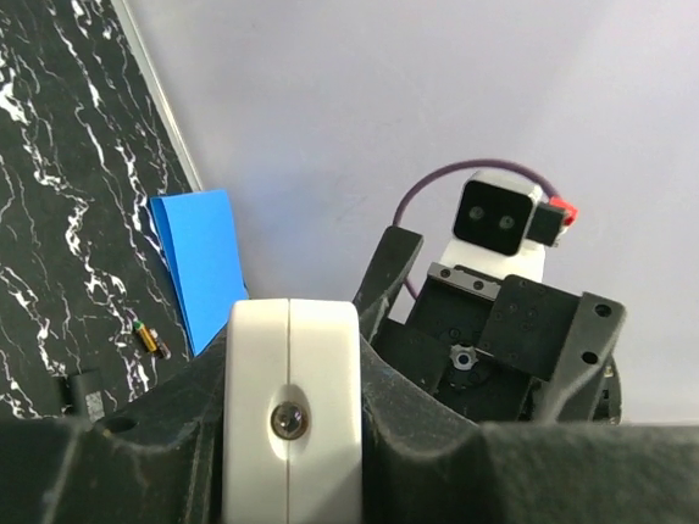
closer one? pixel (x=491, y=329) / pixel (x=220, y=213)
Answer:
Pixel (x=491, y=329).
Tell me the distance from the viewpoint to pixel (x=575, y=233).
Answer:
726mm.
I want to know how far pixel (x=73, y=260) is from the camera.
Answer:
536mm.
